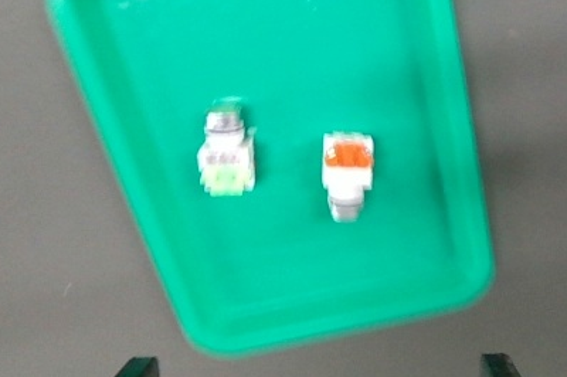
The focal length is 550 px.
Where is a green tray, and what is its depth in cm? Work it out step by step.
Pixel: (430, 24)
Endpoints: (113, 166), (465, 78)
Span in pixels = √((465 - 113)² + (166 - 78)²) = 363 px
Actual span ≈ 26.5 cm
Distance from the camera = focal length × actual span / span in pixels = 550 × 26.5 / 363 = 40.2 cm
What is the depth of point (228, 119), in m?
0.402
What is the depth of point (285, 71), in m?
0.413
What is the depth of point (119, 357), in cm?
50.2
